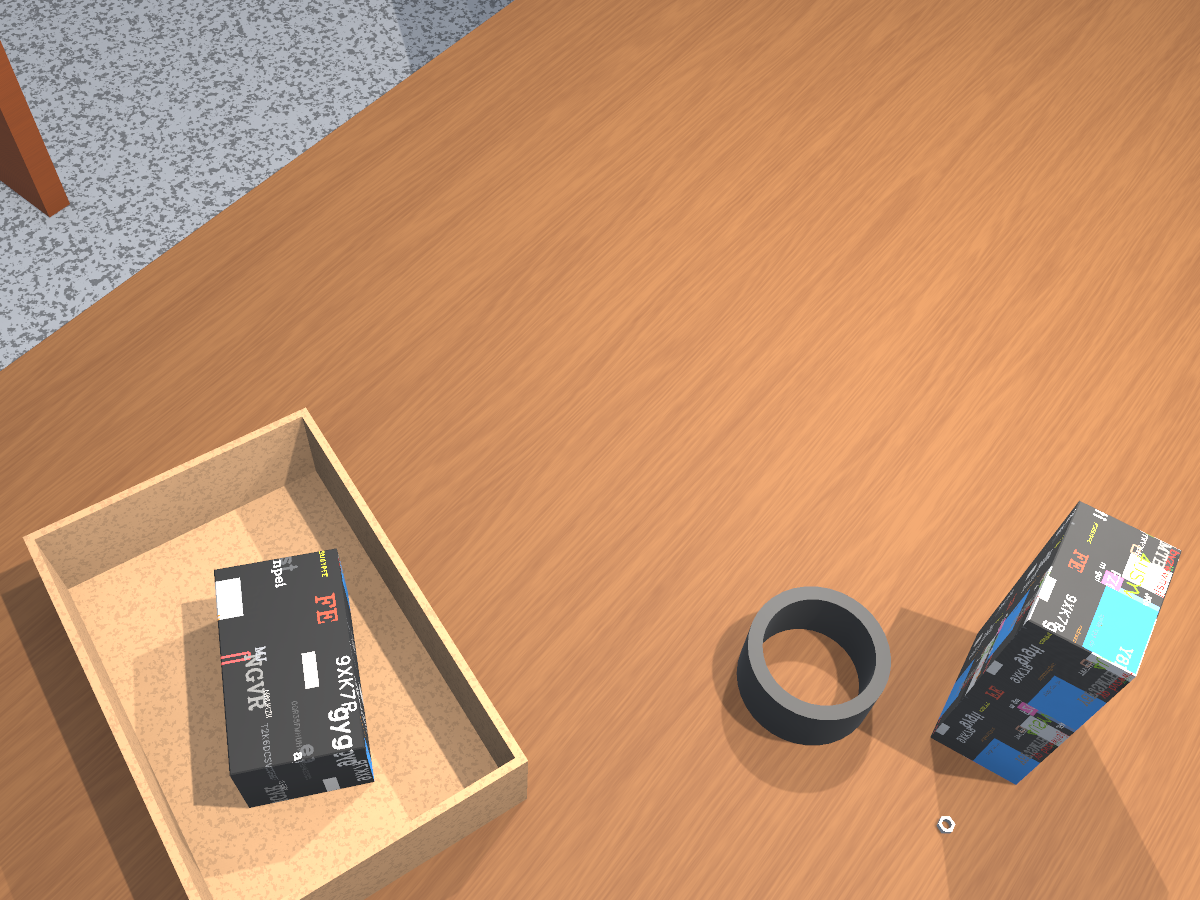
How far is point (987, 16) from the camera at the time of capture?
126.4cm

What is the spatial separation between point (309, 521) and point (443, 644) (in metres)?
0.179

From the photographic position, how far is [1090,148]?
3.819 ft

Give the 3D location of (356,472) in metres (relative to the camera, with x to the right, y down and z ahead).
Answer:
(-0.184, 0.017, 0.919)

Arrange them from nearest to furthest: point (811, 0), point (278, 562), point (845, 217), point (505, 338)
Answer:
1. point (278, 562)
2. point (505, 338)
3. point (845, 217)
4. point (811, 0)

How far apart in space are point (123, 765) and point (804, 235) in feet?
2.271

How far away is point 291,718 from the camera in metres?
0.741

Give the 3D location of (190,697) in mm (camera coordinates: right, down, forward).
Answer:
(-273, 165, 813)

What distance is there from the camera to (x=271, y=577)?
79.2cm

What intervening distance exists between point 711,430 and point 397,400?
0.248 meters

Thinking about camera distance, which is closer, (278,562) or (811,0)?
(278,562)

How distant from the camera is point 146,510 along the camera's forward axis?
83.4cm

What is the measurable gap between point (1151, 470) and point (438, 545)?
56.2 centimetres

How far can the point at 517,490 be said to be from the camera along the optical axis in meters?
0.919

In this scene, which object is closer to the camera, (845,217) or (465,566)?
(465,566)

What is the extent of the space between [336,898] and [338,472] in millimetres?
274

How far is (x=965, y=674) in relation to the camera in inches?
32.33

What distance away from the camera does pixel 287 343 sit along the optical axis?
38.61 inches

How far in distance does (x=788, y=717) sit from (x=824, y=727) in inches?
0.96

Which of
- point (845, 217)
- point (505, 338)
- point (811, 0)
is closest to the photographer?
point (505, 338)

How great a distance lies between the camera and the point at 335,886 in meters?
0.699

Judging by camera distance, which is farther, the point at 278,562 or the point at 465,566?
the point at 465,566

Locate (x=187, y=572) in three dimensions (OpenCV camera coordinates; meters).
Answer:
(-0.292, 0.087, 0.863)
